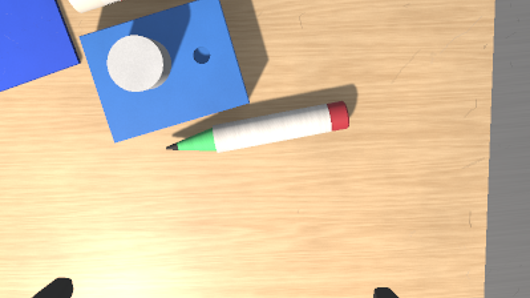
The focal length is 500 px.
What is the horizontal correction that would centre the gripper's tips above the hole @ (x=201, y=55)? roughly 7.1 cm
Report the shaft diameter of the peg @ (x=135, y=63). roughly 2.8 cm
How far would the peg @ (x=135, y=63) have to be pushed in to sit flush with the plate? roughly 2.9 cm
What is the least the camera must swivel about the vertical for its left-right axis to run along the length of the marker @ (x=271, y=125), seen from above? roughly 10°
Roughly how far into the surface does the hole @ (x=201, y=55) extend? roughly 0.6 cm
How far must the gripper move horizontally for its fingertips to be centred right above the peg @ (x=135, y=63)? roughly 8.0 cm
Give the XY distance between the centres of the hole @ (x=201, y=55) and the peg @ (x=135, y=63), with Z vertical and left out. roughly 3.1 cm
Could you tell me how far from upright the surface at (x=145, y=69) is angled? roughly 90°
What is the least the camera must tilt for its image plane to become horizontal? roughly 10°
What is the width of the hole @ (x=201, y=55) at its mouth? roughly 0.9 cm
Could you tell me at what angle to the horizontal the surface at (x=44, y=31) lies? roughly 0°
